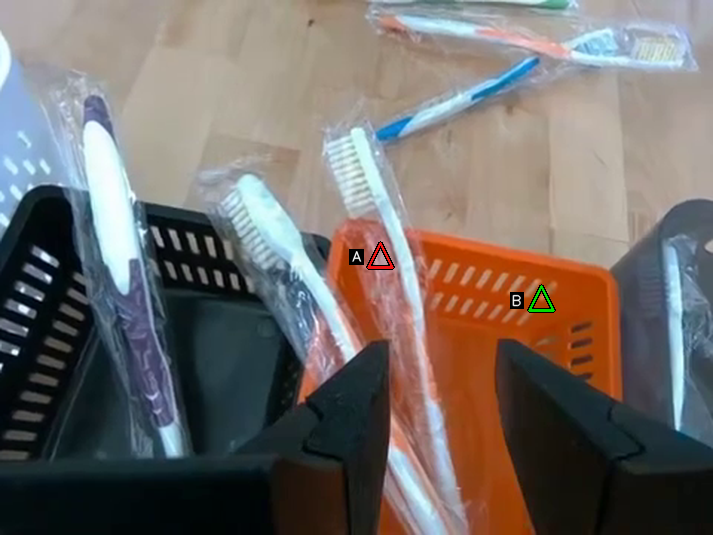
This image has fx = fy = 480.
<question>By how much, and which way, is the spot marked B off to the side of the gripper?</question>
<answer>5.2 cm to the right.</answer>
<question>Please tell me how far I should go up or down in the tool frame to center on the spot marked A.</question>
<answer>0.2 cm up.</answer>
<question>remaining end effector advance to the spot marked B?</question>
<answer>About 9.3 cm.</answer>
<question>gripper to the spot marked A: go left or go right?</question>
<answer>Left.</answer>
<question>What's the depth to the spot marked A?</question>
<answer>About 17.3 cm.</answer>
